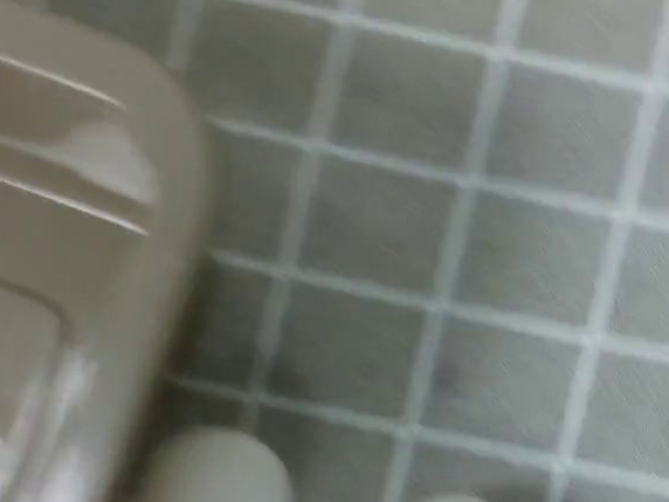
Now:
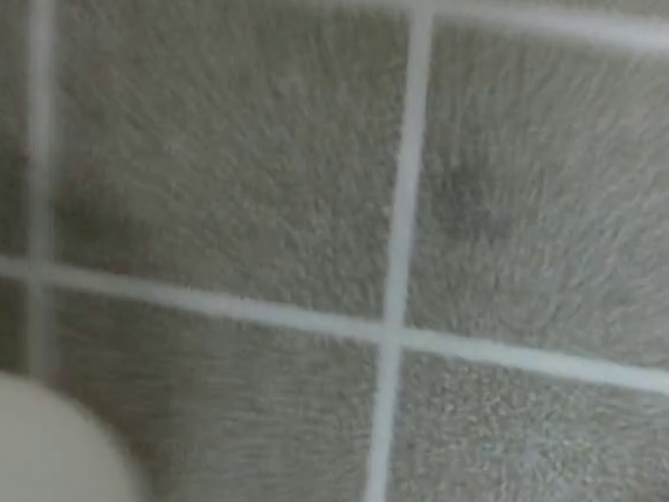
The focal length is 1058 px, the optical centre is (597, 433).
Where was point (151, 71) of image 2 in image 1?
[319, 314]
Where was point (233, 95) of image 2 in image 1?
[353, 326]
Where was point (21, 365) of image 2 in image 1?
[238, 427]
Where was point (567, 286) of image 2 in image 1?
[489, 416]
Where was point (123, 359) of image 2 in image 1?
[285, 435]
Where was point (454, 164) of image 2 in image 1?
[447, 367]
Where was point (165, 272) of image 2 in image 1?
[311, 398]
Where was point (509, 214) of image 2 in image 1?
[467, 384]
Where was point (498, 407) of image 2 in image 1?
[454, 467]
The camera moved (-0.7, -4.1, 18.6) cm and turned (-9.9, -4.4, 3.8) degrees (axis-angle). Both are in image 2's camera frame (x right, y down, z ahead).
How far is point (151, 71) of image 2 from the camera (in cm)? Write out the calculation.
In image 1: (319, 314)
Lens distortion: small
Corrected for the turn = (319, 314) rotated by (9.9, 4.4, -3.8) degrees = (383, 144)
Shift in x = 383 − 151 = 232 px
Pixels from centre = 383 − 597 = -214 px
Depth = (focal length × move right − pixels from centre × move ahead) ÷ shift = (1058 × (-0.7) − (-214) × 18.6) ÷ 232 = (-740.6 − (-3980.4)) ÷ 232 = 3239.8 ÷ 232 = 14.0 cm
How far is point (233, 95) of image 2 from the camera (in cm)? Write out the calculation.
In image 1: (353, 326)
Lens distortion: small
Corrected for the turn = (353, 326) rotated by (9.9, 4.4, -3.8) degrees = (418, 154)
Shift in x = 418 − 233 = 185 px
Pixels from centre = 418 − 597 = -179 px
Depth = (focal length × move right − pixels from centre × move ahead) ÷ shift = (1058 × (-0.7) − (-179) × 18.6) ÷ 185 = (-740.6 − (-3329.4)) ÷ 185 = 2588.8 ÷ 185 = 14.0 cm
